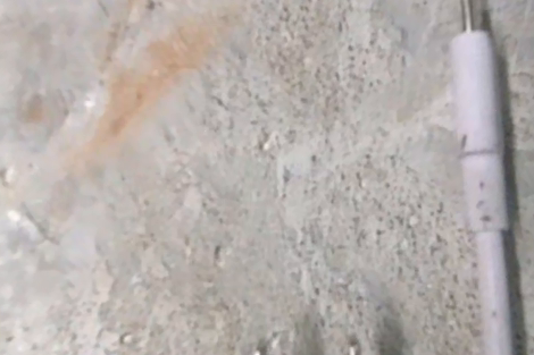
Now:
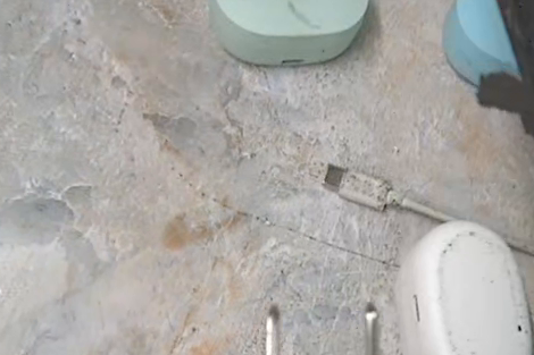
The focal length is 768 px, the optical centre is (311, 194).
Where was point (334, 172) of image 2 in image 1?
out of view
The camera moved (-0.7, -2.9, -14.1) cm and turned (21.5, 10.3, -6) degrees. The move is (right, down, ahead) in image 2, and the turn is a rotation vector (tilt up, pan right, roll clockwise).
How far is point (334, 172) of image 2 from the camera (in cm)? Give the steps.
Match in image 1: out of view, so can't triangulate
Depth ≈ 29.0 cm
